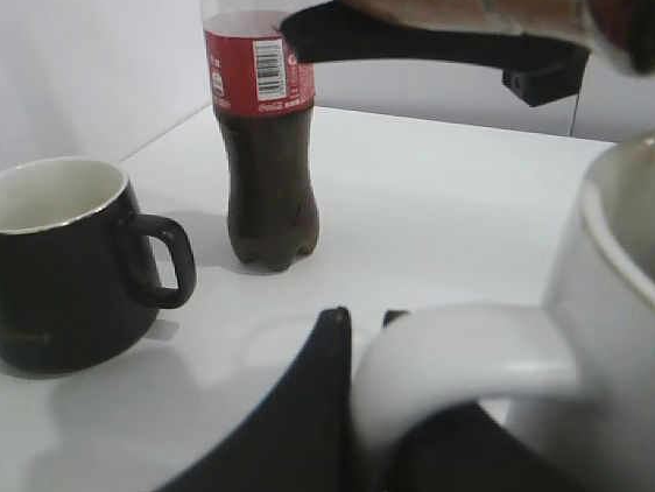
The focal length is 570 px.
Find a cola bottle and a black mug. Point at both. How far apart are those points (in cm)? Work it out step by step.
Cola bottle: pixel (258, 147), depth ~ 34.7 cm
Black mug: pixel (65, 264), depth ~ 28.4 cm
Difference across the image ~ 10.5 cm
Depth difference = 34.7 - 28.4 = 6.3 cm
Total distance = sqrt(difference across the image**2 + depth difference**2) = sqrt(10.5**2 + 6.3**2) = 12.2 cm
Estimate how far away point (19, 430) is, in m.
0.275
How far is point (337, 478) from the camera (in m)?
0.064
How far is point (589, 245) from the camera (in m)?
0.080
